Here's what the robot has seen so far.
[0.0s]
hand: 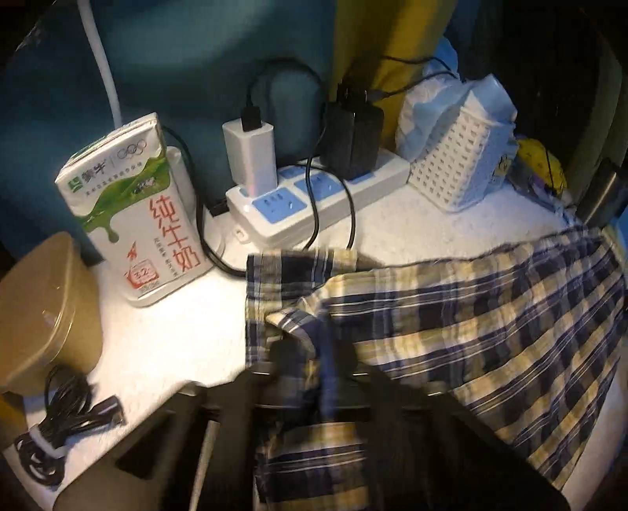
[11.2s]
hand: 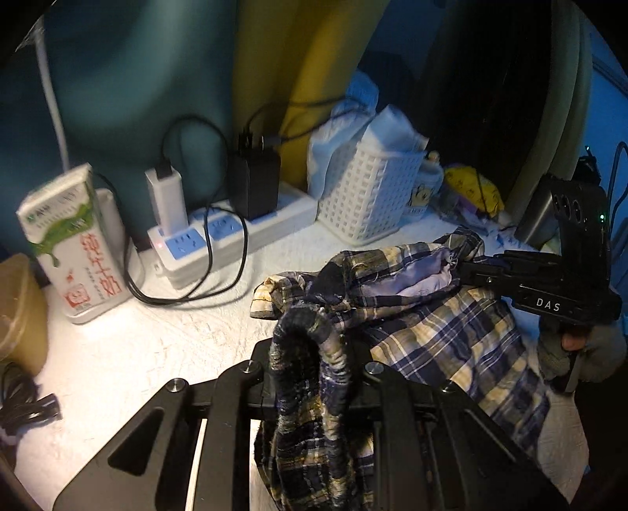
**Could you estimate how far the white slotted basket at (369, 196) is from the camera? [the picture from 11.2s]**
Depth: 9.0 in.

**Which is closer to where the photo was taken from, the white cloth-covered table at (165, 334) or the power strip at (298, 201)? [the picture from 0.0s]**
The white cloth-covered table.

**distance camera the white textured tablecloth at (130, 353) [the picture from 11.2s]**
It's about 5.3 in away.

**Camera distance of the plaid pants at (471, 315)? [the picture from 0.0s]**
I'd say 5.5 in.

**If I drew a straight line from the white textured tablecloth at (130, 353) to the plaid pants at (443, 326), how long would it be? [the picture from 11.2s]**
Roughly 9.1 in.

